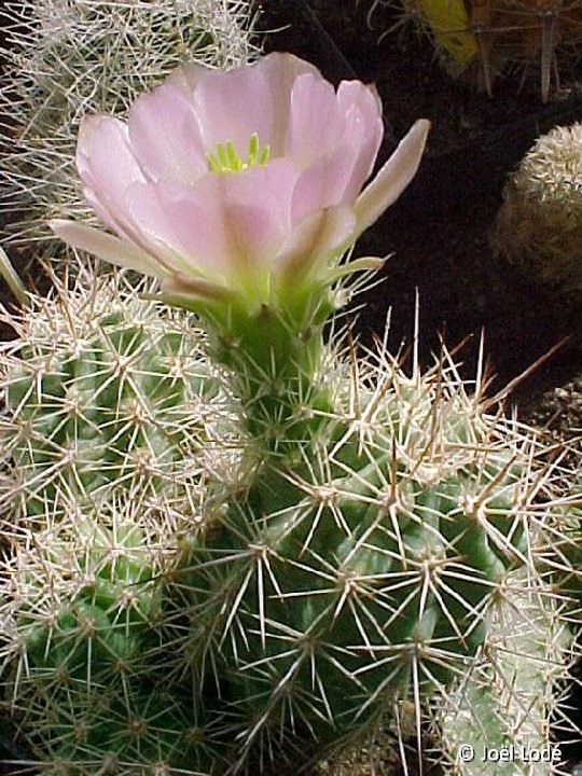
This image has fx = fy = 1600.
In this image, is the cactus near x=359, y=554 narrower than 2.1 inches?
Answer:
No
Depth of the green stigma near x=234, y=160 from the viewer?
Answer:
Approx. 10.2 inches
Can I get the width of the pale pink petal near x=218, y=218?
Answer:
Approx. 0.6 inches
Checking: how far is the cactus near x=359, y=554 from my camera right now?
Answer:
Approx. 10.9 inches
